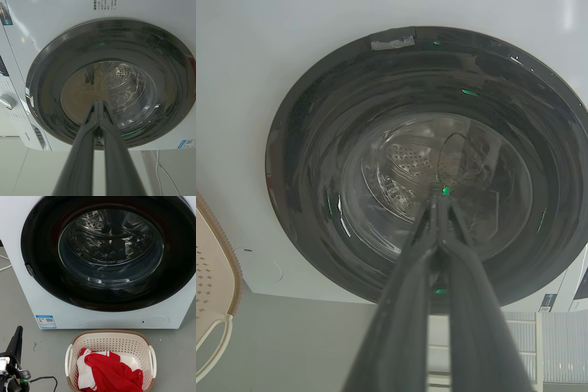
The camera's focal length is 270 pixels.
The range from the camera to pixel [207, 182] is 53 centimetres.
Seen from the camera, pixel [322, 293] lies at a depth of 64 centimetres.
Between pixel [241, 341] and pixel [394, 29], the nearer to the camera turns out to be pixel [394, 29].
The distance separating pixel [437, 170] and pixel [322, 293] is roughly 40 centimetres.
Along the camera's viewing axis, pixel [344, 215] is 48 centimetres out.
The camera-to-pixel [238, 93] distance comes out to 42 centimetres.
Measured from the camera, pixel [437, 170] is 46 centimetres away.
